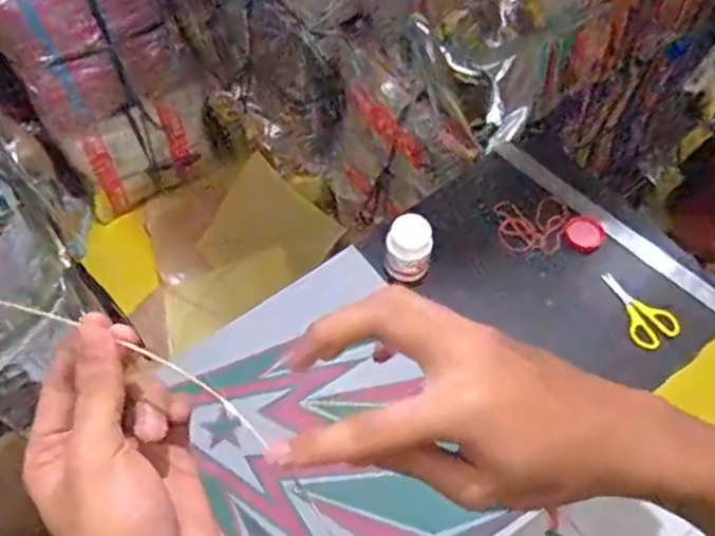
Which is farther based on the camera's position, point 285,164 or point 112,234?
point 112,234

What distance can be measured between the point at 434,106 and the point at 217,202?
995 mm

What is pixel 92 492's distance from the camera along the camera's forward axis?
27.6cm

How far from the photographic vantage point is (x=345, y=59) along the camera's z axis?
1.25 m

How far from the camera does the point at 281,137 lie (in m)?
1.58

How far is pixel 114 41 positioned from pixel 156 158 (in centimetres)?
31.6

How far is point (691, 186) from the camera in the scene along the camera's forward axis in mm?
1602

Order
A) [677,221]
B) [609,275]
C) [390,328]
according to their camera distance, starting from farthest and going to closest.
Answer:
[677,221] → [609,275] → [390,328]

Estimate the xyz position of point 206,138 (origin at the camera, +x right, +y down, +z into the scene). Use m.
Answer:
(-0.414, -0.355, 1.839)

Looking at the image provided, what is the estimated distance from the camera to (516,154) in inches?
42.00

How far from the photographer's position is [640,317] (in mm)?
869

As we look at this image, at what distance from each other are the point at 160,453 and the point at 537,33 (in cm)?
81.0

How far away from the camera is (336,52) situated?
4.154 ft

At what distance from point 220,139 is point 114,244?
0.41 meters

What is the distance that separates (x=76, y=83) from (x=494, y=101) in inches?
40.99

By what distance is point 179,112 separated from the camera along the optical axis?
1771 mm

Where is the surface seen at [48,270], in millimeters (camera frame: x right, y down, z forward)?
(-325, 3, 704)

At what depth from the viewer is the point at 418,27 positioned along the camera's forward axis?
1.00 m

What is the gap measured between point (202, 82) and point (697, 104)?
1201mm

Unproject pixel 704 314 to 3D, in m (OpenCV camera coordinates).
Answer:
(0.455, 0.062, 0.878)

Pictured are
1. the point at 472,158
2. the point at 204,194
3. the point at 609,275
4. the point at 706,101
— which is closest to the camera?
the point at 609,275

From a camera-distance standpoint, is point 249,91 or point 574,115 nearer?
point 574,115

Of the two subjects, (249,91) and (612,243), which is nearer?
(612,243)
